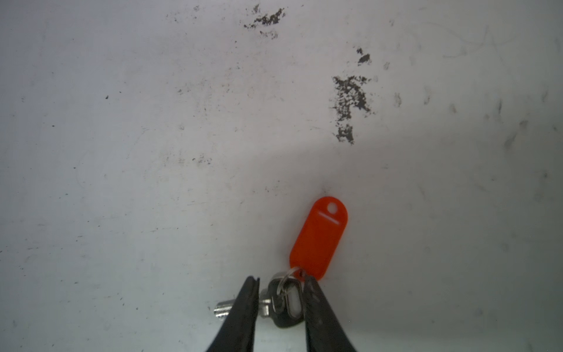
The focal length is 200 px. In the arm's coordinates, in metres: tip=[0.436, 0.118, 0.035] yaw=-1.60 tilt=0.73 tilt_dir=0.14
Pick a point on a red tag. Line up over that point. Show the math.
Red tag: at (315, 245)
Spot straight below the gripper: (284, 275)
Error right in the picture ≈ 0.019 m
Error up in the picture ≈ 0.017 m
Picture right, in the arm's axes = (cos(yaw), sin(yaw)) = (cos(-1.60), sin(-1.60)) = (-0.029, -1.000)
Picture up, in the arm's axes = (-sin(yaw), cos(yaw)) = (1.000, -0.029)
Move = error right * picture right + error up * picture up = 0.019 * (-0.029, -1.000) + 0.017 * (1.000, -0.029) = (0.016, -0.019) m
New position = tip + move = (0.436, 0.118) + (0.016, -0.019) = (0.452, 0.099) m
Length of the move = sqrt(0.016^2 + (-0.019)^2) = 0.025 m
Lined up before moving (within 0.02 m)? 0.025 >= 0.02, so no
